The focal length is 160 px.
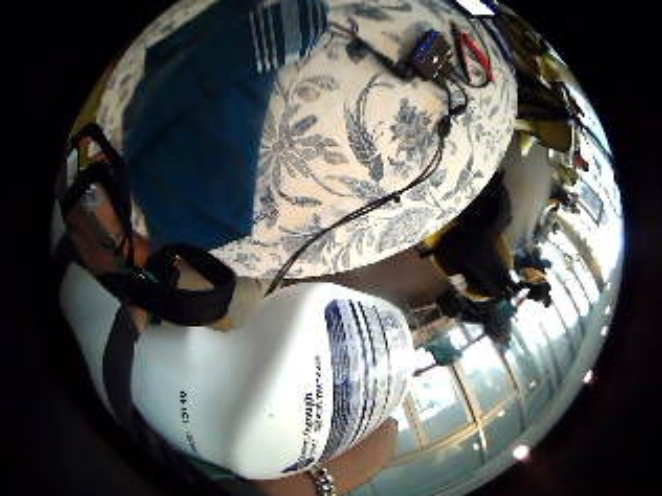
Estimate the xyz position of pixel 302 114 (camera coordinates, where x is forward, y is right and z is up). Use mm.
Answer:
(133, -32, 143)

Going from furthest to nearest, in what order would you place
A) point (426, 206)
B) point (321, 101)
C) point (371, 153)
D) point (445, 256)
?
1. point (445, 256)
2. point (426, 206)
3. point (371, 153)
4. point (321, 101)

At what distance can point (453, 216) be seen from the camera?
269 millimetres

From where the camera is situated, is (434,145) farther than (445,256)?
No

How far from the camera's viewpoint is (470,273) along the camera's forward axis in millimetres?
631

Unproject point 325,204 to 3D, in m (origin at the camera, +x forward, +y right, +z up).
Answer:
(0.210, -0.007, 0.060)

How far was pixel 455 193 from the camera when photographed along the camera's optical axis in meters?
0.232

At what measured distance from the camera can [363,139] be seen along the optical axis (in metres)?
0.161

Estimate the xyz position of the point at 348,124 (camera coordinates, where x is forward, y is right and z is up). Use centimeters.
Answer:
(14.7, 1.9, 14.0)

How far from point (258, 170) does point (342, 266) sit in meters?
0.216

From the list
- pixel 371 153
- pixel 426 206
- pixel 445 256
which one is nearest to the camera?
pixel 371 153

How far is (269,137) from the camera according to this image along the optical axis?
14.3cm

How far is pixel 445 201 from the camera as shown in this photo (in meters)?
0.241

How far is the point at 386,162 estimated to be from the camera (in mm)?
183

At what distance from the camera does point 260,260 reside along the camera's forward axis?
0.840 feet

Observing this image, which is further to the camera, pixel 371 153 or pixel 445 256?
pixel 445 256

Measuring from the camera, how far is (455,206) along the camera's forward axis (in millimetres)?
251

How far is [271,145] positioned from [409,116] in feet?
0.570

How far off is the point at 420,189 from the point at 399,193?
0.043m

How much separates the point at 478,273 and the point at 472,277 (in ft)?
0.212

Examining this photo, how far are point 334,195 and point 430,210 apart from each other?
0.591ft

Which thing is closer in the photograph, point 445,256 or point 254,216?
point 254,216

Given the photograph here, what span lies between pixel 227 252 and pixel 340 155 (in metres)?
0.225
